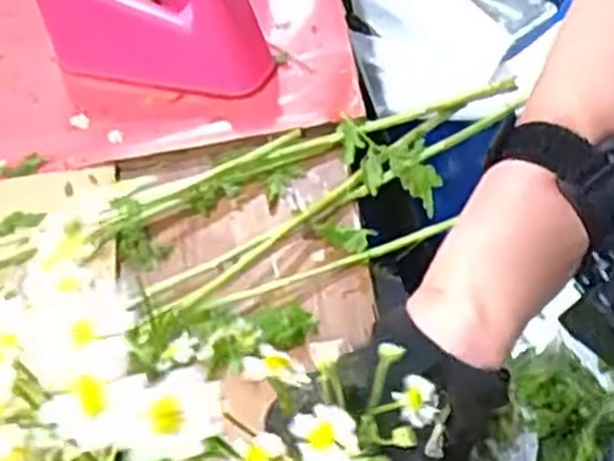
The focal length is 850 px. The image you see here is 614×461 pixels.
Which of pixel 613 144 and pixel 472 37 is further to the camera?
pixel 472 37

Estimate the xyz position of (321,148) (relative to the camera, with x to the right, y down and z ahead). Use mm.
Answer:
(14, -69, 719)

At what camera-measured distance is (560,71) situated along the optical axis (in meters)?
0.356

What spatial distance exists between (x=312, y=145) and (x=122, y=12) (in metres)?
0.197

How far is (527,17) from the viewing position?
3.631 feet

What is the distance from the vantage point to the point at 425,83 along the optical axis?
1.089 meters

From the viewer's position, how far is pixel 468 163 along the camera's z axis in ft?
2.310

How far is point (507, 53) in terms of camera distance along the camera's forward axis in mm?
1089

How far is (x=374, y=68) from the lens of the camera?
42.49 inches

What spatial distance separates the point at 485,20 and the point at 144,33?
521 millimetres

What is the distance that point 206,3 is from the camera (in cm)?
72.3

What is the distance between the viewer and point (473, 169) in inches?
27.64

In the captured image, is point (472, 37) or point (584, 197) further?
point (472, 37)

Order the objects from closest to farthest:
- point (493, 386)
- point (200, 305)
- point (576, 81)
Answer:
point (493, 386) < point (576, 81) < point (200, 305)

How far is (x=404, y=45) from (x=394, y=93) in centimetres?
7.6

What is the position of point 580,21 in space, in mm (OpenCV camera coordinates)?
(122, -93, 366)

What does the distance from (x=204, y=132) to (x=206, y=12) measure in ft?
0.332

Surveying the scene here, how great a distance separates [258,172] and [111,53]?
18.4 centimetres

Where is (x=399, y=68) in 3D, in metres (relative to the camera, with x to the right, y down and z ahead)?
(0.123, -0.212, 1.104)

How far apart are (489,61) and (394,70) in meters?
0.125

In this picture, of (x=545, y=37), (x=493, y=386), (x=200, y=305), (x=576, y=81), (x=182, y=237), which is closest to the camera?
(x=493, y=386)

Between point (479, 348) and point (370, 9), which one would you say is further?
point (370, 9)

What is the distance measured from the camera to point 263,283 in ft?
2.102
